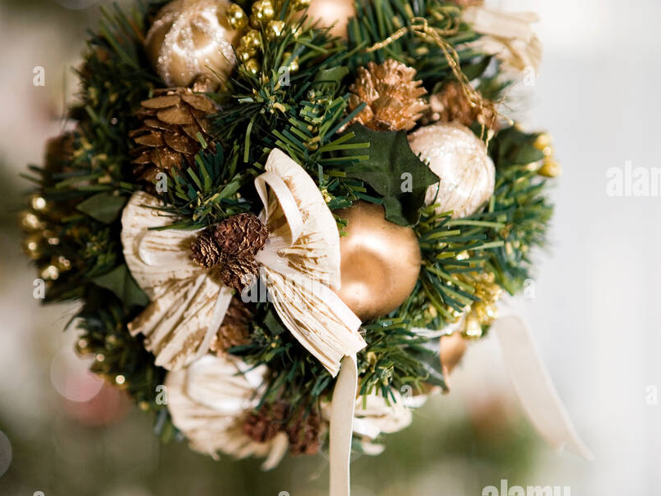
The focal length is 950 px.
Work out how far the hanging ornament ball located at column 376, row 261 is from the gold berry cluster located at column 265, row 15. 8.4cm
Judge whether the hanging ornament ball located at column 376, row 261 lies more than 60cm away from the camera. Answer yes or no. No
Q: distance between the brown pine cone located at column 169, row 131 and the white frosted bauble located at column 454, row 167? 9.0cm
Tell me the distance from the viewpoint to the ribbon tail located at column 343, row 475. 29.4cm
Range to the white frosted bauble located at column 454, row 167? 29.5cm
